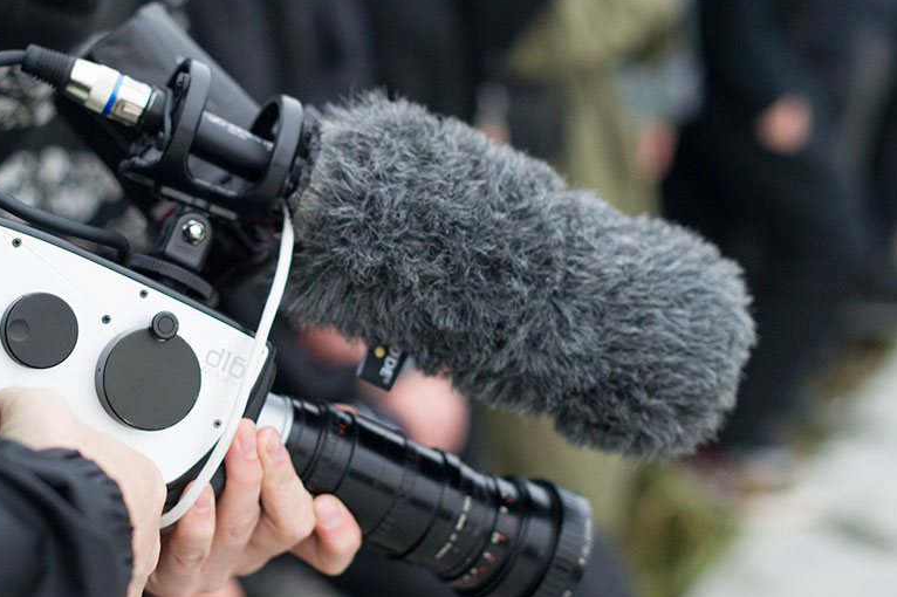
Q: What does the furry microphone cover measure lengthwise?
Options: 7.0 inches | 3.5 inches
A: 7.0 inches
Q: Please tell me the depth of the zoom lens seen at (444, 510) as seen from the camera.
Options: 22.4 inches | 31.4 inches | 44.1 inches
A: 22.4 inches
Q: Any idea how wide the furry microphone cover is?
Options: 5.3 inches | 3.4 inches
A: 3.4 inches
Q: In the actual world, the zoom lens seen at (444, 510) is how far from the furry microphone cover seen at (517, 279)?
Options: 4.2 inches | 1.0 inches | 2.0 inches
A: 4.2 inches
